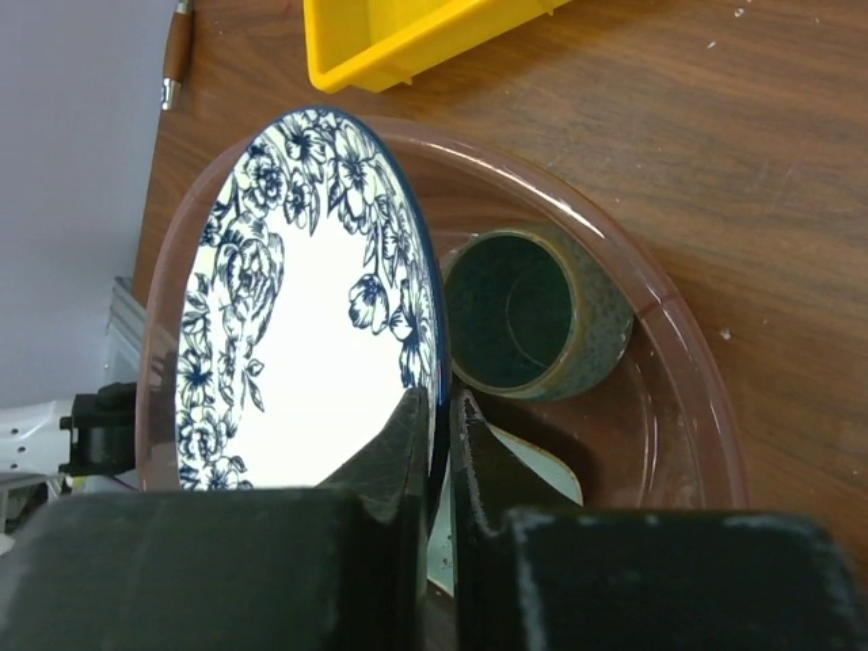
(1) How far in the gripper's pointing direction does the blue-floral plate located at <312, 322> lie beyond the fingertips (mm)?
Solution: Looks like 53 mm.
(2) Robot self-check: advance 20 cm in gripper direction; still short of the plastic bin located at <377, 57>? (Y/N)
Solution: Y.
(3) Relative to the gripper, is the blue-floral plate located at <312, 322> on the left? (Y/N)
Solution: Y.
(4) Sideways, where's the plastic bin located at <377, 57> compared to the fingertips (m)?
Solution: 0.047 m left or so.
